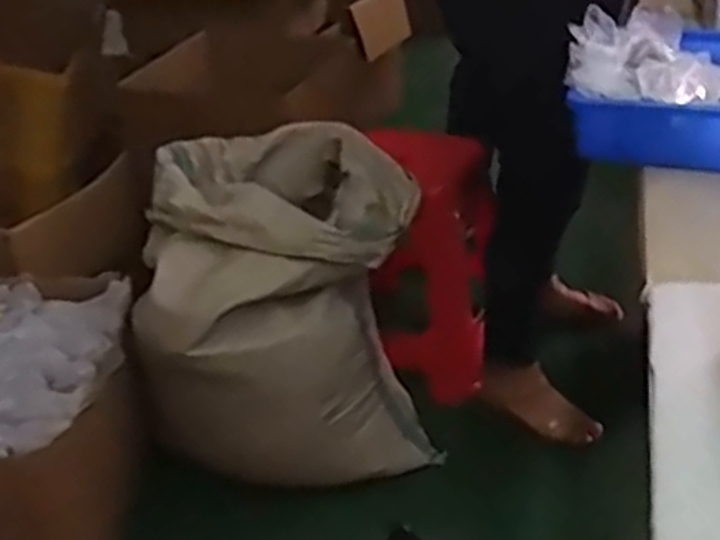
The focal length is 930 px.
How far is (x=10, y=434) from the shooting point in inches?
53.60

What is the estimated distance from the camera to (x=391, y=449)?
1648 millimetres

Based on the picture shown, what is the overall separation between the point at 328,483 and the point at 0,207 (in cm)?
76.0

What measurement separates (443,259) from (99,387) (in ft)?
2.447

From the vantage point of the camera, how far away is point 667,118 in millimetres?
959

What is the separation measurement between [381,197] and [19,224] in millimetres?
691

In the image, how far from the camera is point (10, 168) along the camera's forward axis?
5.581 ft

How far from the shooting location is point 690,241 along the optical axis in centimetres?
101.2

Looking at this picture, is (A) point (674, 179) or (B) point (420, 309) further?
(B) point (420, 309)

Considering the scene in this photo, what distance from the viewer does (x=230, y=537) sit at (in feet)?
4.937

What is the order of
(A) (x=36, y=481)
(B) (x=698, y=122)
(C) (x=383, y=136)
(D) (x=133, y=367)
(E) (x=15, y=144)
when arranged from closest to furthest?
(B) (x=698, y=122)
(A) (x=36, y=481)
(D) (x=133, y=367)
(E) (x=15, y=144)
(C) (x=383, y=136)

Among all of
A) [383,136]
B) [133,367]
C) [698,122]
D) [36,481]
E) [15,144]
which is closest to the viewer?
[698,122]

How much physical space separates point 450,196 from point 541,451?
1.694 ft

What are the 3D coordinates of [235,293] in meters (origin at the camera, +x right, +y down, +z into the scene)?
(-0.185, 0.035, 1.433)

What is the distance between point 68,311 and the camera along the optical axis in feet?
5.310

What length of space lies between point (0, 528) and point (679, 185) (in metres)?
1.017

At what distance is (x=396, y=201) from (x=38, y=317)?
62.4 cm

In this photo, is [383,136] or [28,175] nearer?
[28,175]

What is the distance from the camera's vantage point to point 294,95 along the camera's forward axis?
1.933 metres

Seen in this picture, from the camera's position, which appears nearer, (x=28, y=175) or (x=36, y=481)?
(x=36, y=481)

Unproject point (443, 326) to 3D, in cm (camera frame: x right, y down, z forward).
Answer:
(17.2, 11.5, 190.0)

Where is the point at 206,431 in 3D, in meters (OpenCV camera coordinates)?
(-0.245, 0.261, 1.536)

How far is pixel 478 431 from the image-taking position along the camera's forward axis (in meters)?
1.695
